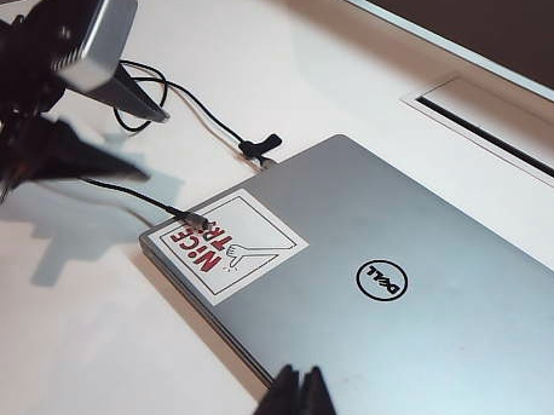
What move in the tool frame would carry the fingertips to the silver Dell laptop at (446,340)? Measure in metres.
Right: 0.069 m / down: 0.221 m / forward: 0.210 m
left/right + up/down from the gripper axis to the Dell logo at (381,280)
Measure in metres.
Right: 0.024 m / down: 0.209 m
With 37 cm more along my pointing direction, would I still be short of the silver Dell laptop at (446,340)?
No
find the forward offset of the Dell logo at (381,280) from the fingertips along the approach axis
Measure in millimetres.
Approx. 259 mm
